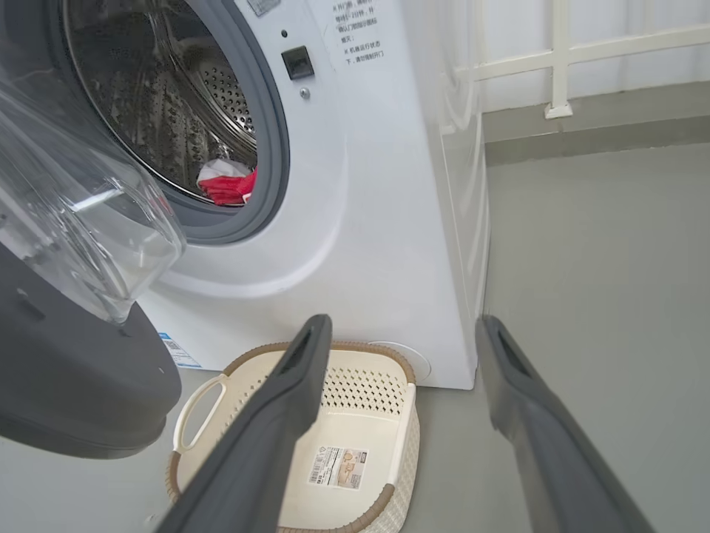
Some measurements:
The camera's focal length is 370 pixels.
Can you tell how far the spot at pixel column 317, row 84 is from the camera?
Answer: About 28.8 centimeters.
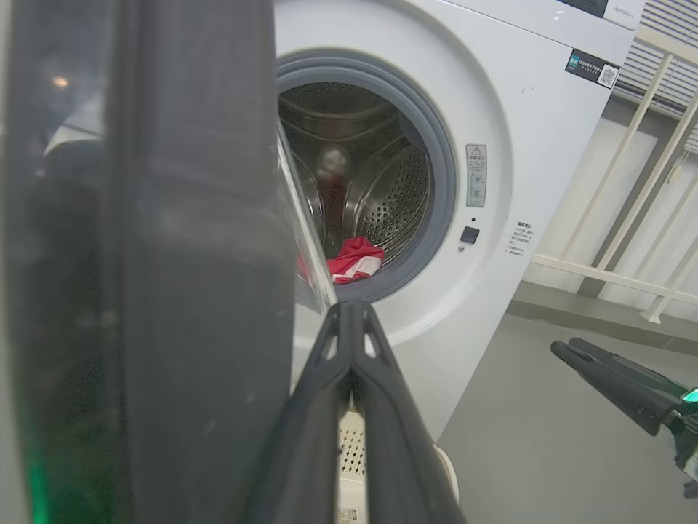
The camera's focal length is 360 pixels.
Can you tell how far the spot at pixel column 546, row 282 is from the camera?
Answer: About 150.6 centimeters.
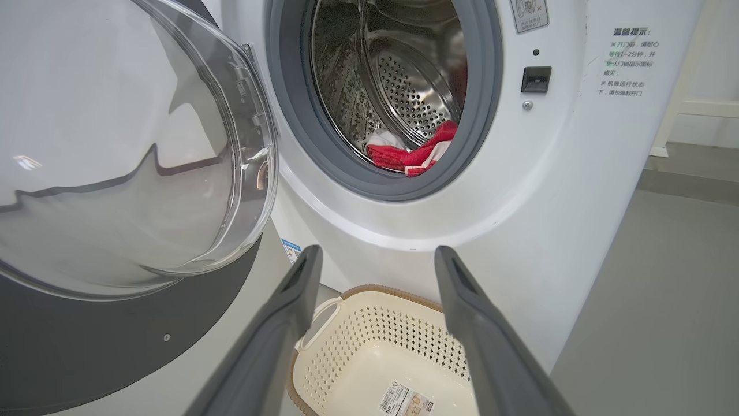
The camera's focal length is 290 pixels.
Can you tell how far the spot at pixel column 287, row 213 is from the camera?
Answer: About 57.0 centimeters.
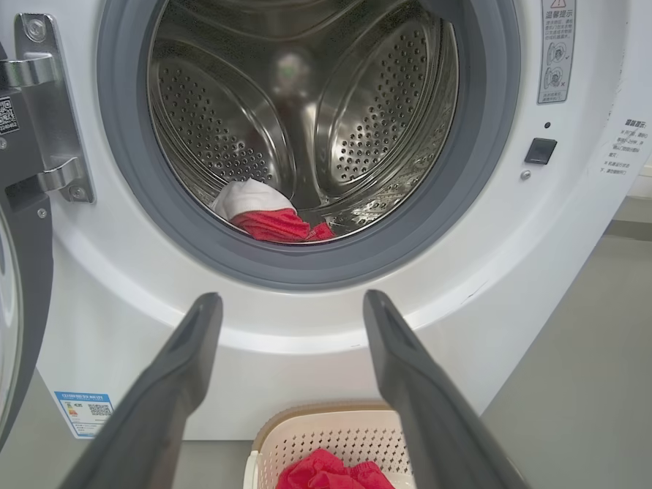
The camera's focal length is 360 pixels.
Can you tell how far the spot at pixel column 568, row 75 is from the camera?
Answer: About 27.7 centimeters.
